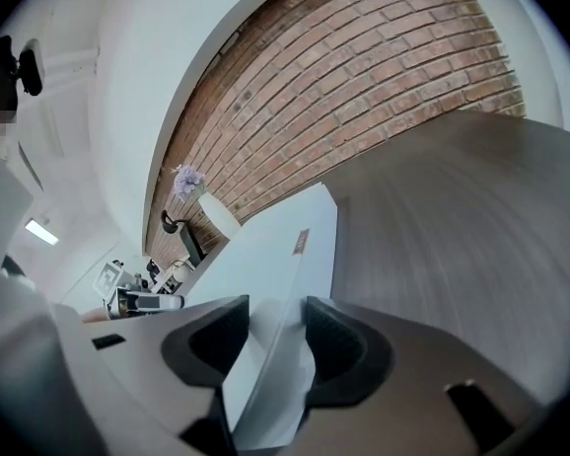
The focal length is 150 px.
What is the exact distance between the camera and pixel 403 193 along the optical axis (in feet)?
0.682

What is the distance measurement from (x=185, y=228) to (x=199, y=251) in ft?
0.661

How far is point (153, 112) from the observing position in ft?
1.563

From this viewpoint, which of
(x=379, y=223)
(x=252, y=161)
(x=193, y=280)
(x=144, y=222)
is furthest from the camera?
(x=144, y=222)

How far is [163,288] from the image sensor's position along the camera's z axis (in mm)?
1256

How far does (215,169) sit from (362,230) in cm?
82.1

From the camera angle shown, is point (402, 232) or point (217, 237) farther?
point (217, 237)

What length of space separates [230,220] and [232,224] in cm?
1.6

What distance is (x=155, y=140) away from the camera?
586 millimetres

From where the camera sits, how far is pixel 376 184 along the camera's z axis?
287 millimetres

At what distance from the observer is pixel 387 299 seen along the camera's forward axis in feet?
0.401

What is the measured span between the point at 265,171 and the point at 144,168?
93.8cm

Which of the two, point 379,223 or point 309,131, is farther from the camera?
point 309,131

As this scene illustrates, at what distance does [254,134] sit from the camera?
1.895 ft

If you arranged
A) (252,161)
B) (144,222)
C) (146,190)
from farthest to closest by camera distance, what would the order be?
1. (144,222)
2. (146,190)
3. (252,161)

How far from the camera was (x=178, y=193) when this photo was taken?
41.8 cm

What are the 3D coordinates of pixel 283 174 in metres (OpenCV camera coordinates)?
(-0.005, -0.245, 0.653)

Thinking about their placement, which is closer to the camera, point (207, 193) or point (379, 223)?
point (379, 223)

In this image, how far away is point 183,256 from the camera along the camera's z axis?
1.737m

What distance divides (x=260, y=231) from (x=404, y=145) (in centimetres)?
45.0

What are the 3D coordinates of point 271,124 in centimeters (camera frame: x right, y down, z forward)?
(-5.0, -42.3, 53.2)

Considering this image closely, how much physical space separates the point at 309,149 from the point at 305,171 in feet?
0.307

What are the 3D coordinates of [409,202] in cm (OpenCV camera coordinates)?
(18.7, -3.6, 18.6)
